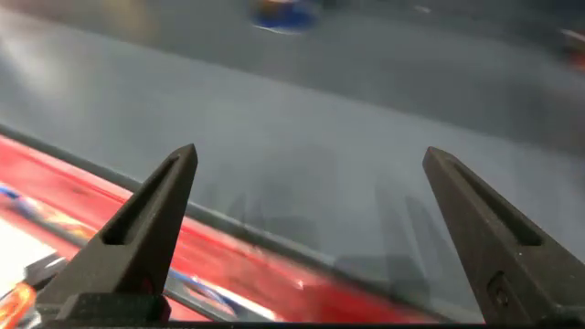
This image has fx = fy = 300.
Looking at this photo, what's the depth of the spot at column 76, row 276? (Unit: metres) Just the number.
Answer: 0.067
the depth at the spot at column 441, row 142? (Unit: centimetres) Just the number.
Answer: 24.0
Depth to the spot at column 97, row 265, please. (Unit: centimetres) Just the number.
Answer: 6.9
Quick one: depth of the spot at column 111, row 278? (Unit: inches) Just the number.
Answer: 2.6
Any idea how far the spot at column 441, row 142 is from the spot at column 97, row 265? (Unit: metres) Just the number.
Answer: 0.241
